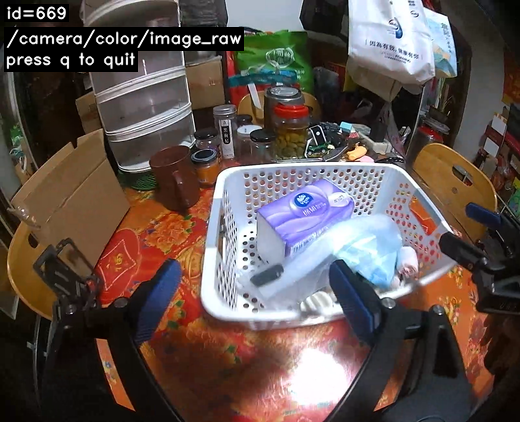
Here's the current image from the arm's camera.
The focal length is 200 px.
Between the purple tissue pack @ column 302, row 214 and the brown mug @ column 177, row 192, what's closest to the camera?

the purple tissue pack

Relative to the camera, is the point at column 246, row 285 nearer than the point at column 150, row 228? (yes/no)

yes

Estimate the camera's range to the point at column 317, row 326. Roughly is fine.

about 22 centimeters

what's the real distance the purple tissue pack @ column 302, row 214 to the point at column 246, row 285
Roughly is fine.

about 13 centimeters

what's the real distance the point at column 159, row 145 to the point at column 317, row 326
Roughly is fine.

about 47 centimeters

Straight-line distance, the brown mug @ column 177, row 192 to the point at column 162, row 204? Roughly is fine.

about 9 centimeters

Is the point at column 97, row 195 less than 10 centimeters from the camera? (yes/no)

no

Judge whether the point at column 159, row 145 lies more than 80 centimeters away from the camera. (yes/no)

no

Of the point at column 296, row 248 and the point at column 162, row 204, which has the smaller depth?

the point at column 296, row 248

